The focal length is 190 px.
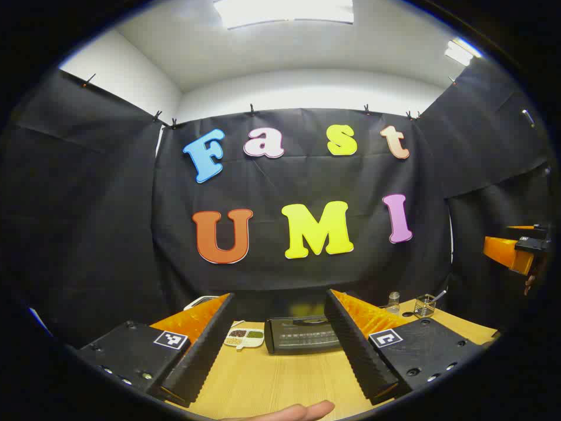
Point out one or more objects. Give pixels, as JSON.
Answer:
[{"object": "electric oven", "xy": [302, 334]}, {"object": "wooden tabletop", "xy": [284, 380]}]

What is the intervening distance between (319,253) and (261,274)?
0.288 meters

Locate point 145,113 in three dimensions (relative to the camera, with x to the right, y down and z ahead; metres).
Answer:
(-0.765, -0.629, 0.718)

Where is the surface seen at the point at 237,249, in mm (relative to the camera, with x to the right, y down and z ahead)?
(-201, 201, 833)

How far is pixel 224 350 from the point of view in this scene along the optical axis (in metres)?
0.460

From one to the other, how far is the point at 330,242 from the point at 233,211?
0.486m

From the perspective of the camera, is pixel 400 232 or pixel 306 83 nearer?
pixel 400 232

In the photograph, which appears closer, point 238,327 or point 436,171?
point 238,327

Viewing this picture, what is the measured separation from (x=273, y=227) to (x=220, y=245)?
0.883 feet

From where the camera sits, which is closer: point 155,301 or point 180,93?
point 155,301

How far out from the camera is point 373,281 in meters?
0.763

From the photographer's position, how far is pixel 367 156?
93.5 cm

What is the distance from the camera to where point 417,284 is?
29.52 inches

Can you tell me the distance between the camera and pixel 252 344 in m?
0.502

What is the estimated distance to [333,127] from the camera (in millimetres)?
959

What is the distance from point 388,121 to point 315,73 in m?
1.286

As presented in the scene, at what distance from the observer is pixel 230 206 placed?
891mm

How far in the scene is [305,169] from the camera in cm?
93.2
